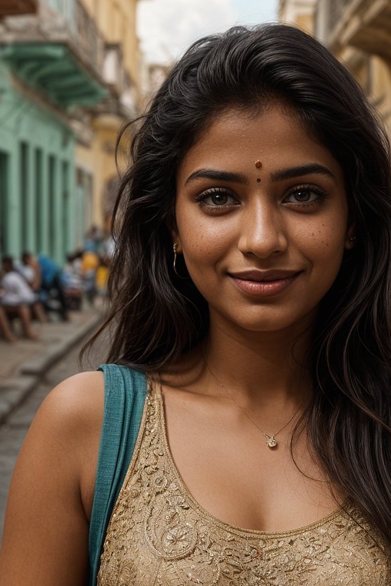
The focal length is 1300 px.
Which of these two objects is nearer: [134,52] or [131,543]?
[131,543]

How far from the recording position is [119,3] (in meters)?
43.0

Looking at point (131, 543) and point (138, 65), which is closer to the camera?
point (131, 543)

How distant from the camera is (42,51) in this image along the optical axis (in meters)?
23.4

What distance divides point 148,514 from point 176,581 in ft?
0.34

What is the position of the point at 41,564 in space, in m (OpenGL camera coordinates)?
(-0.20, -0.34, -1.63)

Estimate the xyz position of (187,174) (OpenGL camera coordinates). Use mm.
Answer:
(-10, 157, -1748)

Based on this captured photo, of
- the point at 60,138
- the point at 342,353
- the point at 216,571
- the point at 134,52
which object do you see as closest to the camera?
the point at 216,571

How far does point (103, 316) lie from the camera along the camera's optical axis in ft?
7.18

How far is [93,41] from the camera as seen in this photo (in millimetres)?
29945

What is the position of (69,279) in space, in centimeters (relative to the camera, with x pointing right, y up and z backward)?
(-240, 26, -2497)

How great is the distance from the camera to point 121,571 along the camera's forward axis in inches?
63.0

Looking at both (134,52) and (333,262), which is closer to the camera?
(333,262)

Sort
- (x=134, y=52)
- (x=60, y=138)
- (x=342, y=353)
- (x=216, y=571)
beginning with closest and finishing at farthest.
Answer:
(x=216, y=571)
(x=342, y=353)
(x=60, y=138)
(x=134, y=52)

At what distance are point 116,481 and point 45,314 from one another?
896 inches

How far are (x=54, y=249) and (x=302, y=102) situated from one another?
28.4 metres

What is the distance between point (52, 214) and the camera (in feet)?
97.5

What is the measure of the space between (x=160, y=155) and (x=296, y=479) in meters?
0.48

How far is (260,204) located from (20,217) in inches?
911

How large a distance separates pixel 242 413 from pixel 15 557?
0.38 metres

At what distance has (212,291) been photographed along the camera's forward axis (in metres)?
1.73

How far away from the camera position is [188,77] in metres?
1.79

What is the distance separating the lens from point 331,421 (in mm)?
1791
